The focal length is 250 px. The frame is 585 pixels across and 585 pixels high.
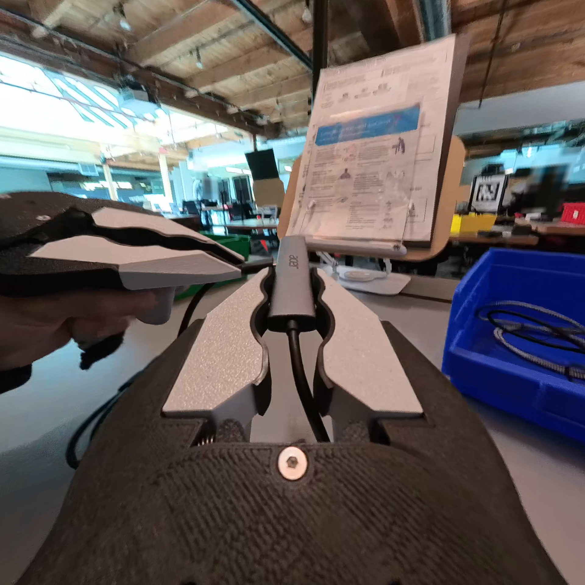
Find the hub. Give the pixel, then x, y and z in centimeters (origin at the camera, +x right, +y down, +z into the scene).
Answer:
(293, 278), at (0.1, -0.7, 13.1)

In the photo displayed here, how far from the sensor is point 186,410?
6.3 centimetres

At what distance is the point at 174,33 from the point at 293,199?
16.793ft

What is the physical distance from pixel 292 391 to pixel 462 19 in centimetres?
593.8

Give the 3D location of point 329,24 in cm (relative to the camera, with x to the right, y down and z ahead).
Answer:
(55.5, -398.0, 364.9)

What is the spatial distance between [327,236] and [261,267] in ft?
1.179

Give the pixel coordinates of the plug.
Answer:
(258, 264)

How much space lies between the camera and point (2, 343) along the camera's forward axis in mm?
140

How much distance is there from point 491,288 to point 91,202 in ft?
1.740

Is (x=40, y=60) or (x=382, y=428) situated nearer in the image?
(x=382, y=428)

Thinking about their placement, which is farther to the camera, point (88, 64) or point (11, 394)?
point (88, 64)

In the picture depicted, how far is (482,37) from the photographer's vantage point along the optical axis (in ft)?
12.167

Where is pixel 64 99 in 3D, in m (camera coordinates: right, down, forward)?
(-4.167, -3.533, 4.485)

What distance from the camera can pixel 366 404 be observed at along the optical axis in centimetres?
6.4

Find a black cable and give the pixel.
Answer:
(82, 427)

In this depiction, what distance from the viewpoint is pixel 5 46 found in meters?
3.376

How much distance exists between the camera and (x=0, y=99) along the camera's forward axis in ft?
13.230

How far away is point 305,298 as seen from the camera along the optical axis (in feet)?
0.377

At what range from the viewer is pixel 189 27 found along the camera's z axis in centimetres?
351.9

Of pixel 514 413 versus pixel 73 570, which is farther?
pixel 514 413
